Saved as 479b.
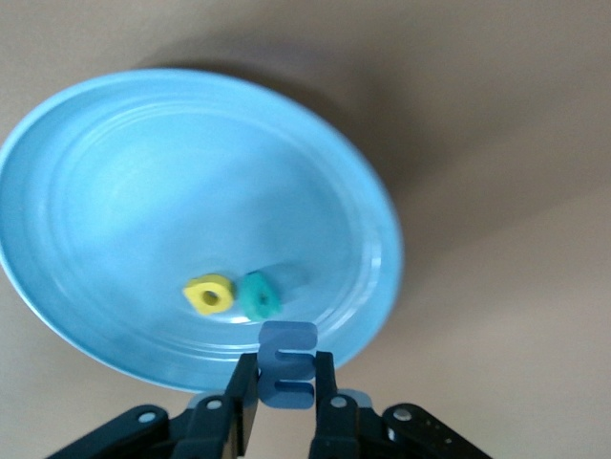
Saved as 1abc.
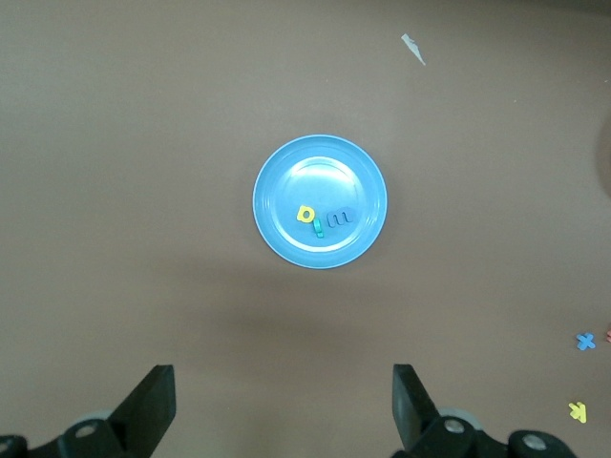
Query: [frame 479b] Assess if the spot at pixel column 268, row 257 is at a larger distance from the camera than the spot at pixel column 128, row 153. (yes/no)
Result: yes
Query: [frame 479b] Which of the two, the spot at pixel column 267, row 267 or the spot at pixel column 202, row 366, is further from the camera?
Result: spot at pixel column 202, row 366
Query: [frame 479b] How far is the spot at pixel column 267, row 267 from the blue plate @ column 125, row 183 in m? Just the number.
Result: 0.083
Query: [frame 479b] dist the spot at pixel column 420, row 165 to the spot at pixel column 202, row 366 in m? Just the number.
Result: 0.180
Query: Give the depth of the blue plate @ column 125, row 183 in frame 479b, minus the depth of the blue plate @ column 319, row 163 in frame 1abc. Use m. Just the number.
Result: -0.378
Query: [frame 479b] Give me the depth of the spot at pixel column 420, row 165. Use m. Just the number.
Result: 0.179
